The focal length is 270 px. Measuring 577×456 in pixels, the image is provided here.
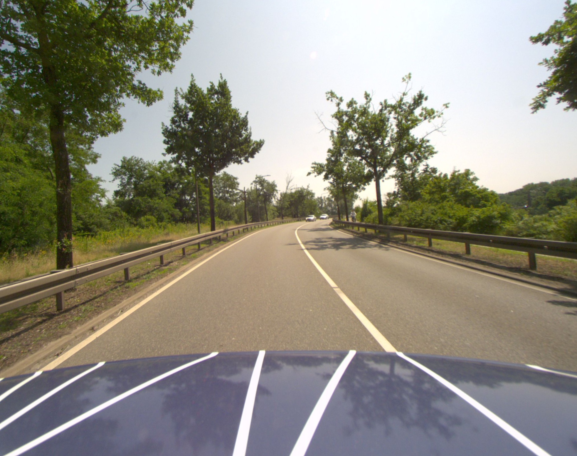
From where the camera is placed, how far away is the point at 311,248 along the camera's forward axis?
507 inches

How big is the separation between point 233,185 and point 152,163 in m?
32.8

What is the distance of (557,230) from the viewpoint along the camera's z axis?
10.4 meters

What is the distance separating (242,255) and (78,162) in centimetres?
1996

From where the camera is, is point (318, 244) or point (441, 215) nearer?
point (318, 244)

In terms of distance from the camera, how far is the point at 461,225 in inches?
609

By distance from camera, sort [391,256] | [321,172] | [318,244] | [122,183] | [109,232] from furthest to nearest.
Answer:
[122,183] > [321,172] > [109,232] > [318,244] > [391,256]

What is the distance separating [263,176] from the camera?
4106cm

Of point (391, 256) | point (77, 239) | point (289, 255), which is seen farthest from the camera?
point (77, 239)

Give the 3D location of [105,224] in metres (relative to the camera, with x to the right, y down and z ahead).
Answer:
(-15.85, -0.31, 21.55)

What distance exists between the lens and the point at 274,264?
8.99m

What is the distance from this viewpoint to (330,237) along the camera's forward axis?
60.0 ft

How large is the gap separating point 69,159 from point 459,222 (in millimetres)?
30082

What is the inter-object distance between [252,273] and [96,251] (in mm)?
9444

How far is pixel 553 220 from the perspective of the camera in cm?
1062

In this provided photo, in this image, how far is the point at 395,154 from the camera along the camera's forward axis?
16.3 m

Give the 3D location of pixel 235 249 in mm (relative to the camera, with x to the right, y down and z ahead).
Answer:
(-2716, 1048, 13089)

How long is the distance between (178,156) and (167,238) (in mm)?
6794

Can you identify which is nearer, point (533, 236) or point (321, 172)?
point (533, 236)

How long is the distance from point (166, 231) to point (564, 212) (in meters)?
24.2

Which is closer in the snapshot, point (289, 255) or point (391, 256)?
point (391, 256)

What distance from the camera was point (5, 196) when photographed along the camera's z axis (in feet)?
37.9

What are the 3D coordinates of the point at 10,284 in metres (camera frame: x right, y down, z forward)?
(-7.81, 1.58, 6.82)
